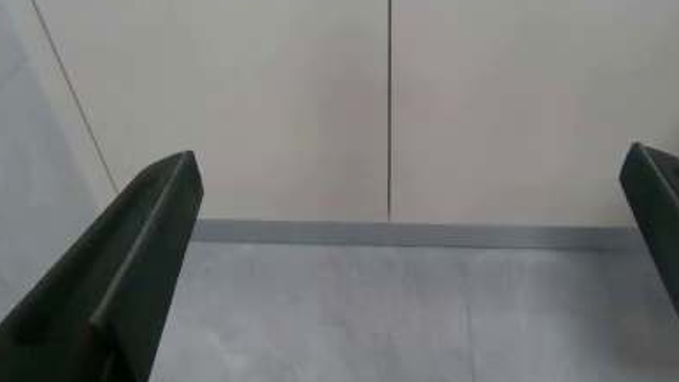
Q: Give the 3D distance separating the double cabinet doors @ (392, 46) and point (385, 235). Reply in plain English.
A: 16.5 inches
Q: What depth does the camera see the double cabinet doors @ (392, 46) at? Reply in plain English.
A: Looks like 27.1 inches.
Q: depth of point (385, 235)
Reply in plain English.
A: 40.2 inches.
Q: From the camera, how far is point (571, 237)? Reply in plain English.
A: Roughly 38.8 inches from the viewpoint.
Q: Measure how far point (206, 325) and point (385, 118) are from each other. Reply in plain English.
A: I get 18.1 inches.
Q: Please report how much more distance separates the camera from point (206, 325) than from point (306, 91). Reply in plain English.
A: Point (206, 325) sits 8.0 inches further back.
